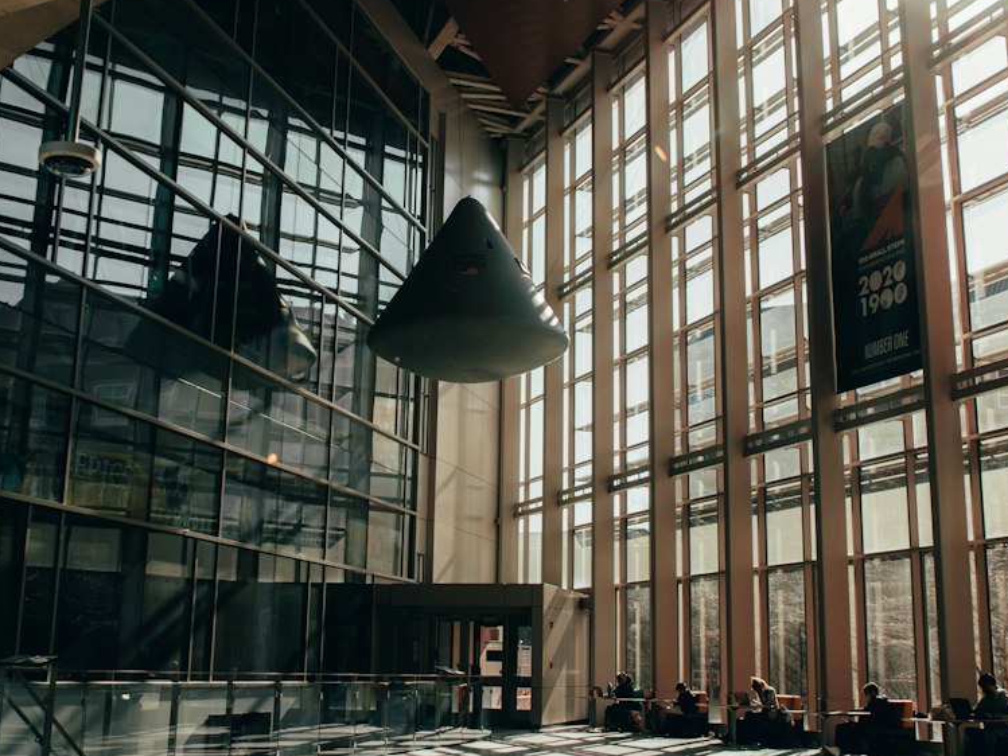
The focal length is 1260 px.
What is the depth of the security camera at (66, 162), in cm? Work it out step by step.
Opposite edges: (38, 158), (101, 158)
Physical size: about 34.5 cm
Size in pixels = 101 - 38 = 63 px
Depth = focal length * physical size / size in pixels = 1260 * 34.5 / 63 = 690.0 cm
